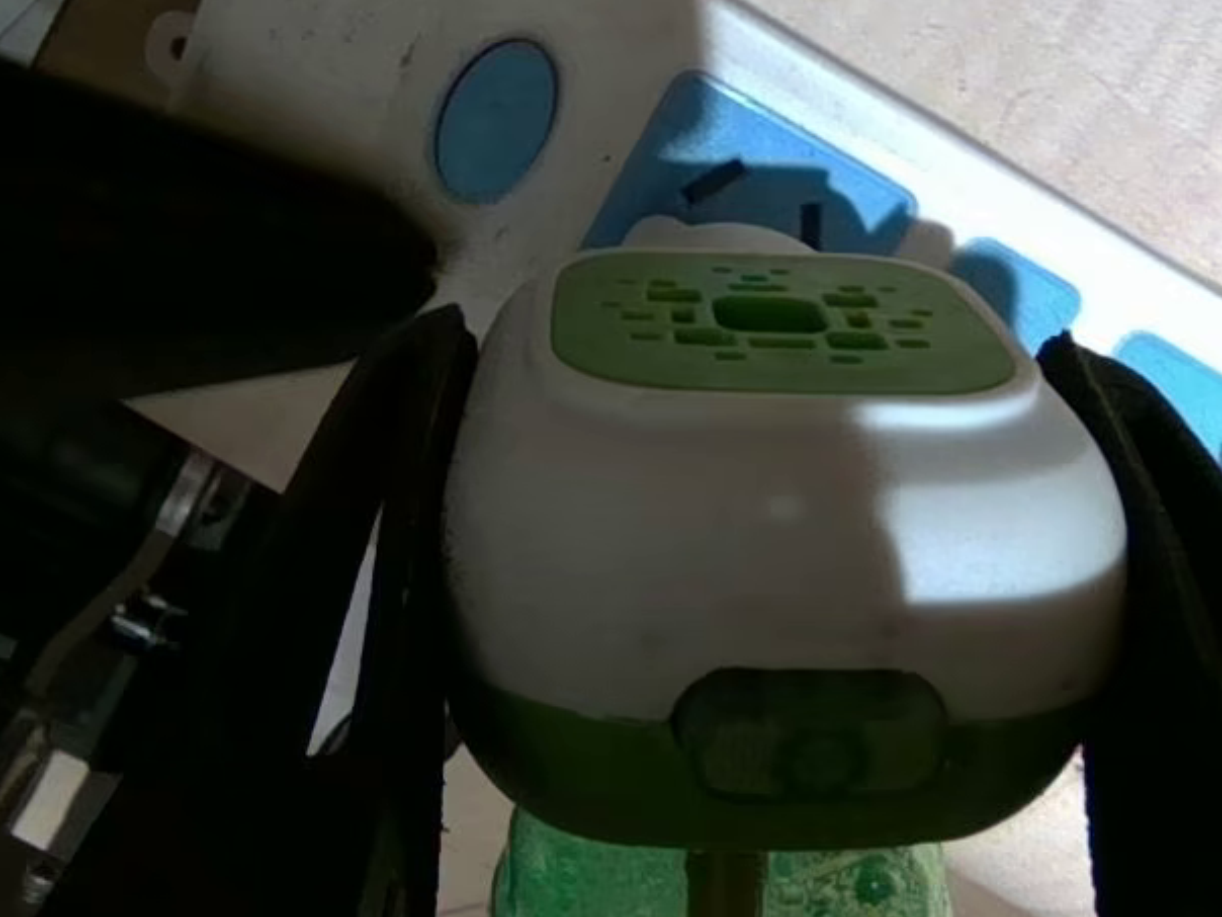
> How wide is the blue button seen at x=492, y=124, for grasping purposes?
1.5 centimetres
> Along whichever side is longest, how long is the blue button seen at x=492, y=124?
2.3 centimetres
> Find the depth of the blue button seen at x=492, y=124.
17.6 centimetres
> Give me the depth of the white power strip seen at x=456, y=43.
17.6 centimetres
